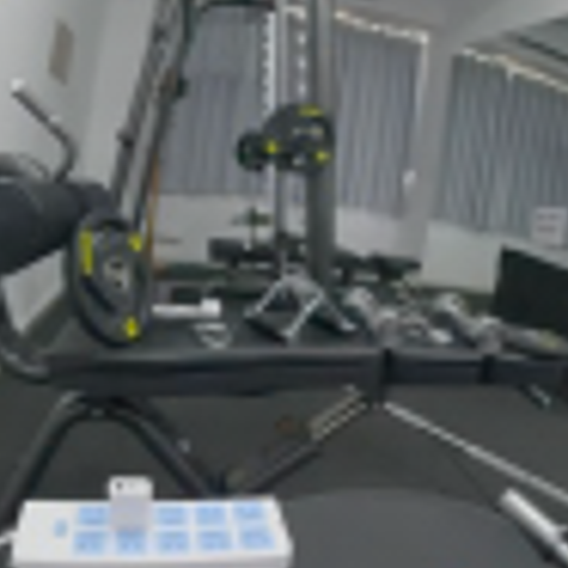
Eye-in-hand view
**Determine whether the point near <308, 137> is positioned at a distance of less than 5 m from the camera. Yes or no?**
yes

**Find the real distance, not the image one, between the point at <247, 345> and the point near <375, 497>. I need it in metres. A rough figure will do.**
The distance of the point at <247, 345> from the point near <375, 497> is about 0.4 m.

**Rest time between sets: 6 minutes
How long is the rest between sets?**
6 minutes

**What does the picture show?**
A gym room with a black bench, weight plates with yellow marks and grey curtains, and a white block with blue markings in the foreground.

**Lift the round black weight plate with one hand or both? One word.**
Both

